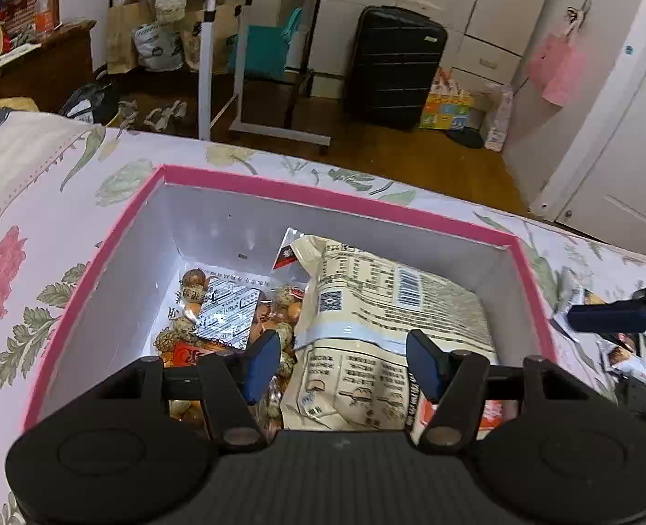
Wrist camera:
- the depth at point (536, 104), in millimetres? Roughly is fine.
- 1205 mm
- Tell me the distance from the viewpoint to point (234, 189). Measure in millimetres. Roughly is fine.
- 239 mm
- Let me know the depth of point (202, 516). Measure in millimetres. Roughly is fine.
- 39 mm
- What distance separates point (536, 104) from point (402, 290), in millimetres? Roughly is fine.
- 1515 mm
